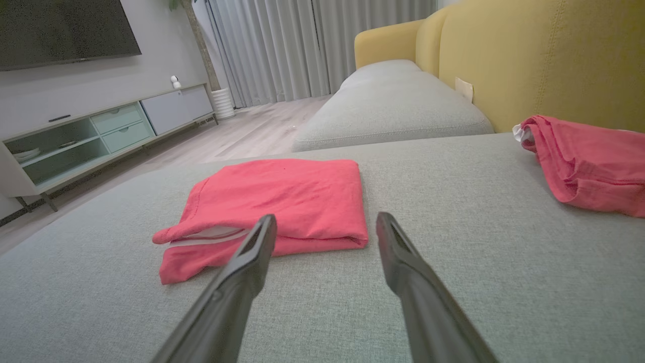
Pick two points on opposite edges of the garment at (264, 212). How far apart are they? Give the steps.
Actual size ≈ 21.5 cm
Edge pixels: (156, 232), (362, 194)
Size in the image = sqrt((362 - 156)^2 + (232 - 194)^2) = 209 px
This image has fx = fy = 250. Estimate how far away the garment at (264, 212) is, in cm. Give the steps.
Distance from the camera = focal length * actual size / size in the image = 250 * 21.5 / 209 = 25.7 cm
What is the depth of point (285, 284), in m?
0.213
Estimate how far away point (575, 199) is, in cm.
21.1
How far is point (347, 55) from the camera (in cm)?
344.0
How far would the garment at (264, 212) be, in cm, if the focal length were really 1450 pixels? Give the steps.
Distance from the camera = focal length * actual size / size in the image = 1450 * 21.5 / 209 = 149.2 cm
